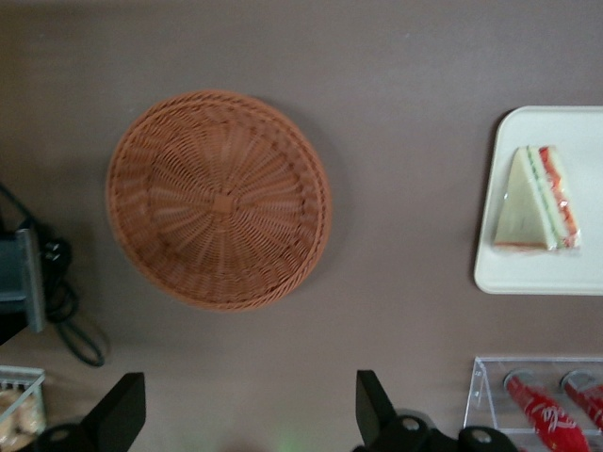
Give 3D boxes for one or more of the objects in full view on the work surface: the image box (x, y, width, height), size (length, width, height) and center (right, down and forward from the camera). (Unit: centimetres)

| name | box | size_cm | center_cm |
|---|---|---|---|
| round brown wicker basket | [107, 90, 225, 221] | [28.3, 28.0, 5.5] | [-10.7, -2.9, 49.9] |

